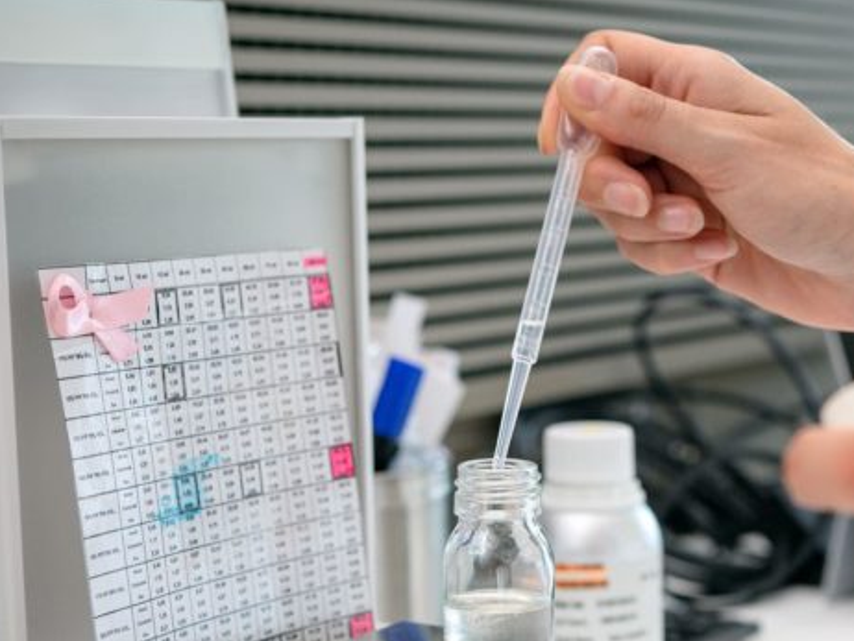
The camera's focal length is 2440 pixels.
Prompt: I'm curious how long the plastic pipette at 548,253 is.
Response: ~14.8 centimetres

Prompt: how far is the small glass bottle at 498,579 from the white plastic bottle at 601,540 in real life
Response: ~20.1 centimetres

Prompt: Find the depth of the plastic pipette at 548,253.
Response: ~83.9 centimetres

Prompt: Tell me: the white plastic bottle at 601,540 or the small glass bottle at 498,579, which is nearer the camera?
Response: the small glass bottle

